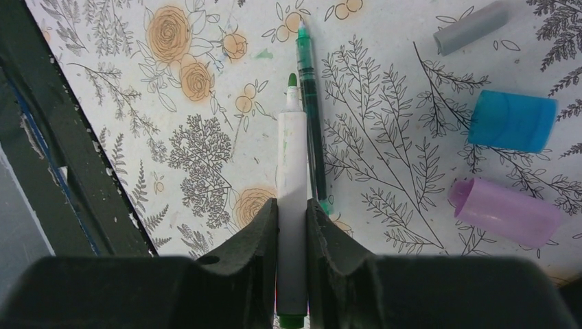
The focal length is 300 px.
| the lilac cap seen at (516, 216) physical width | 22 mm |
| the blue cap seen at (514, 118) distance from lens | 138 mm |
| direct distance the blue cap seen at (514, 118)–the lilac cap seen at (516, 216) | 47 mm |
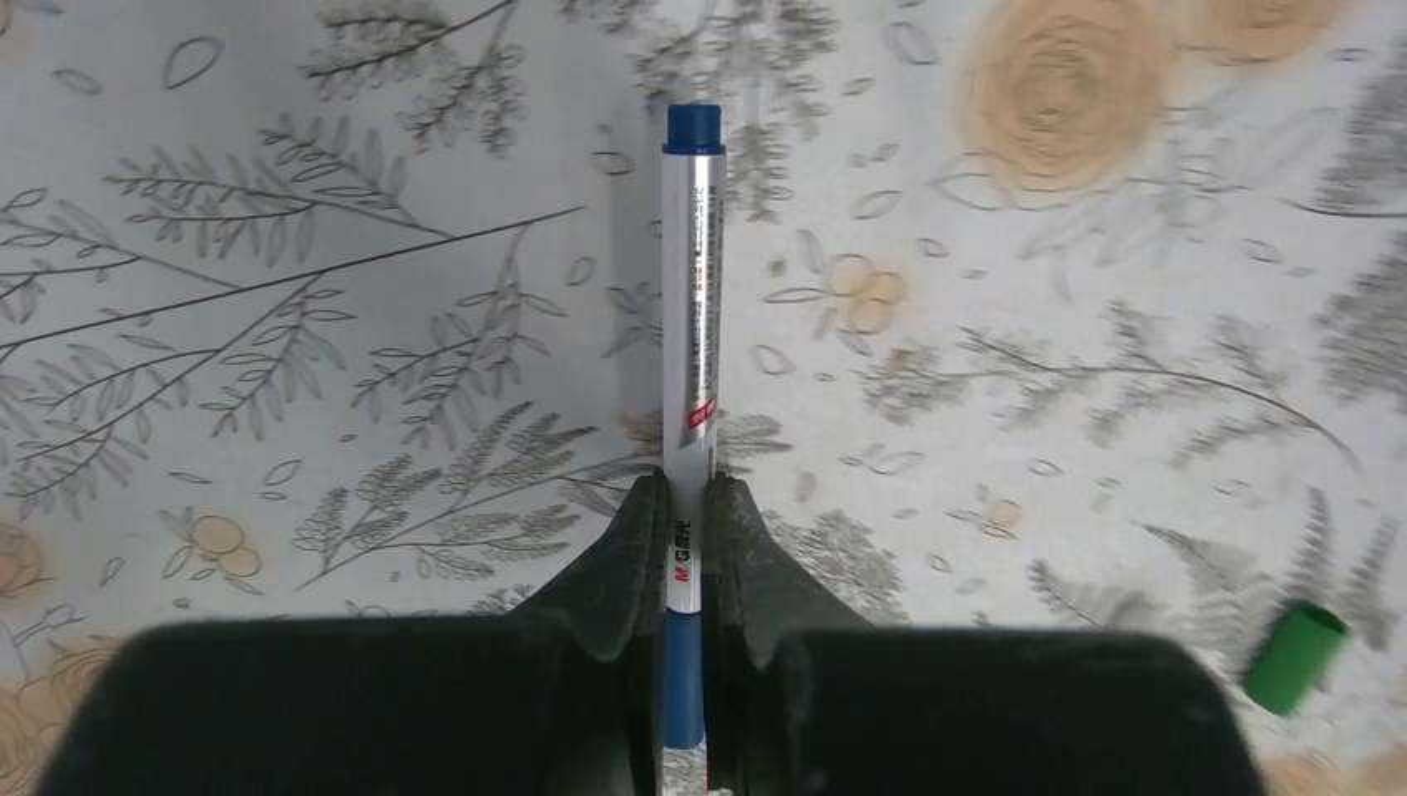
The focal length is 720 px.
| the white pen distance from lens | 112 mm |
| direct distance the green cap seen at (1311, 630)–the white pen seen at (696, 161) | 206 mm |
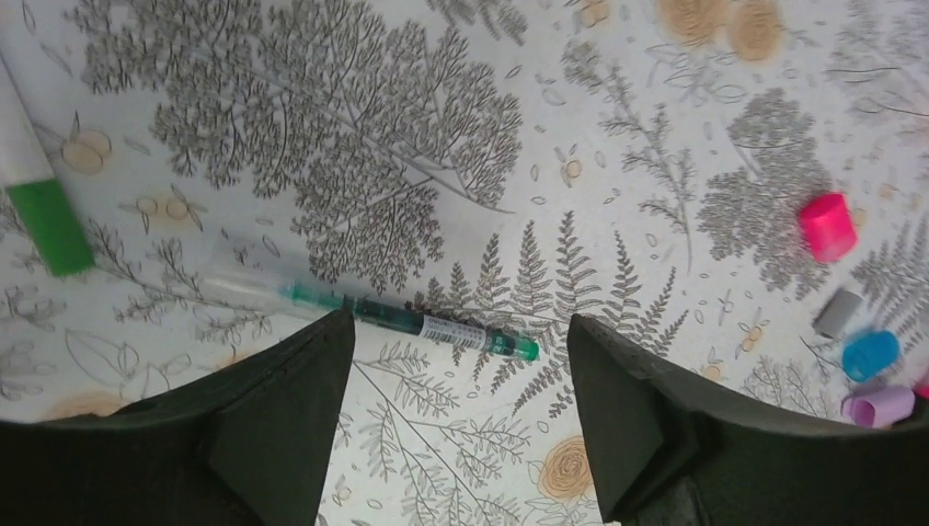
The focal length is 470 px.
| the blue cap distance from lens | 302 mm |
